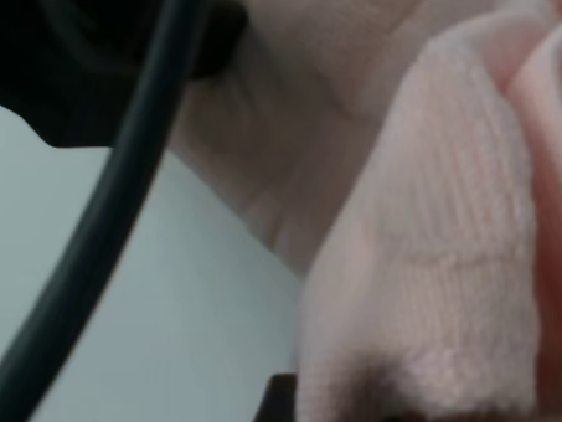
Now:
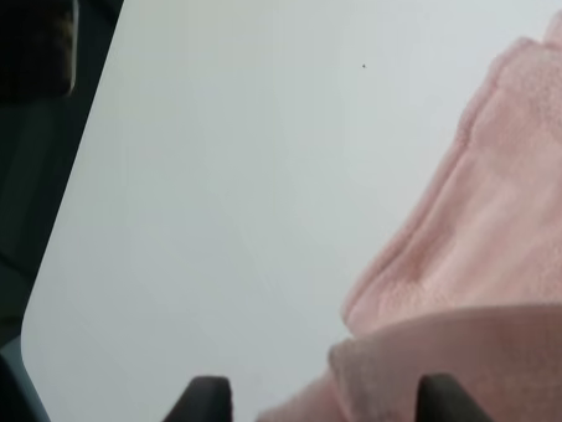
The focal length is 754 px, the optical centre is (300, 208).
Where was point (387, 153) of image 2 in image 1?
out of view
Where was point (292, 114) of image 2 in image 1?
out of view
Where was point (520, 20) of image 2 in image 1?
out of view
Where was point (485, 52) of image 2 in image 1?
out of view
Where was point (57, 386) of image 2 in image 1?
out of view
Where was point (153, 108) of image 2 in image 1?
out of view
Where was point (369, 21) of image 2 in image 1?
out of view
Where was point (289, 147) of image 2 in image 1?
out of view
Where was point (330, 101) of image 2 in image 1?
out of view
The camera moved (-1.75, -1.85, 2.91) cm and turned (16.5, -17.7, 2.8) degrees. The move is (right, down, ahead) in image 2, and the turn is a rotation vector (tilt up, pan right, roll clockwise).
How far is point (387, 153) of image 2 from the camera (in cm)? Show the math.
In image 1: out of view, so can't triangulate
Depth by eye: about 25.3 cm
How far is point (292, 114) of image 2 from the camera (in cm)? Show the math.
In image 1: out of view, so can't triangulate
Depth by eye: about 29.2 cm
